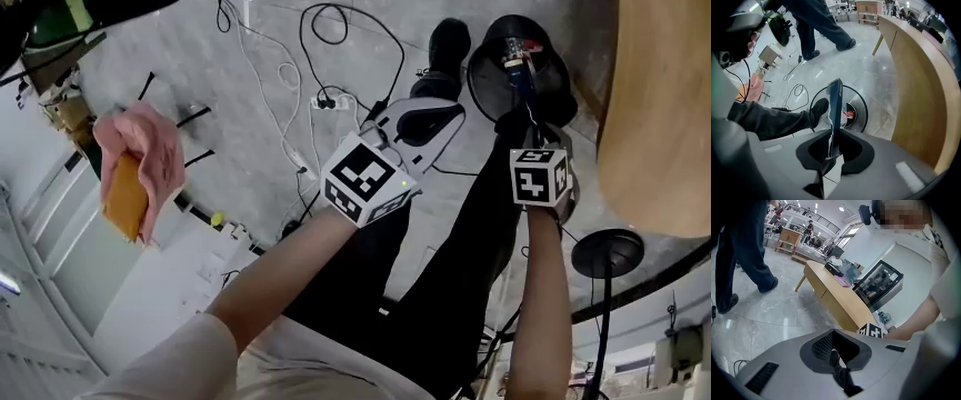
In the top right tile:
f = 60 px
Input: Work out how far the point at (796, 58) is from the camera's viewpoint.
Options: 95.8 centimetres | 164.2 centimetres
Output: 95.8 centimetres
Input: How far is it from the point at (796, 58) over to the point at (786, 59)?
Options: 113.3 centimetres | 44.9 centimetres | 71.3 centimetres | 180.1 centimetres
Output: 71.3 centimetres
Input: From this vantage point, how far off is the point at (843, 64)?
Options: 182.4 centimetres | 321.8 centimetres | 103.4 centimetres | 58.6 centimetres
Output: 58.6 centimetres
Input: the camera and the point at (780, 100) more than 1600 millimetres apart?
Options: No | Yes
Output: No
